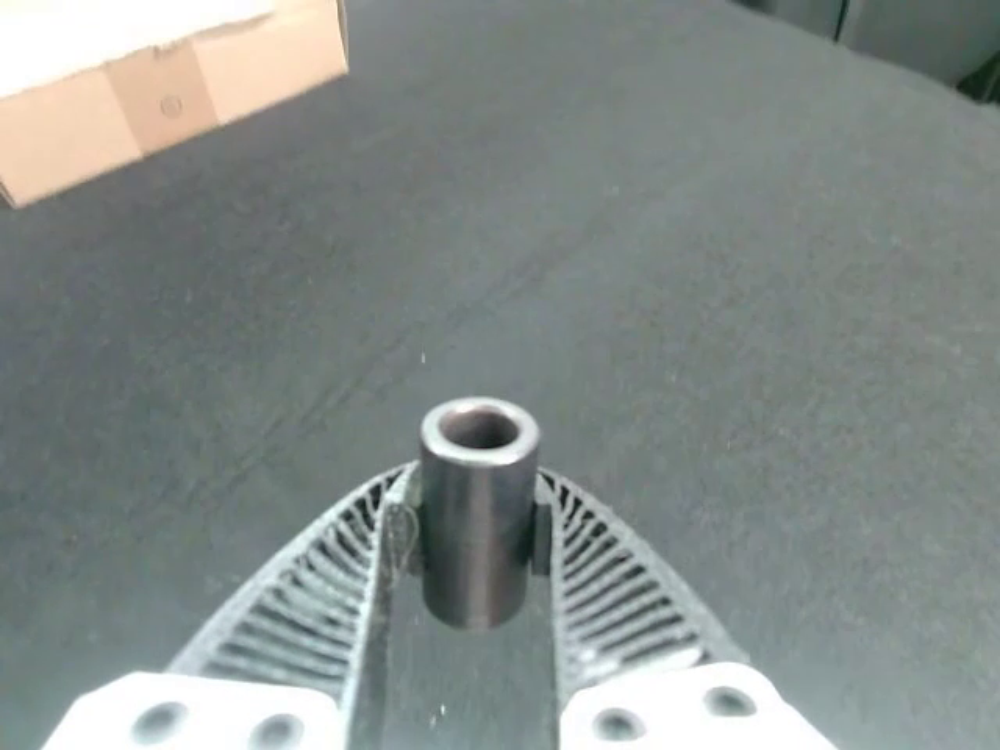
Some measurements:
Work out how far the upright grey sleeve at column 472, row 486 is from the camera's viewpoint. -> roughly 0.112 m
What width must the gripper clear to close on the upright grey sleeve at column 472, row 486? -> roughly 0.019 m
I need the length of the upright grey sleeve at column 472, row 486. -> roughly 0.041 m
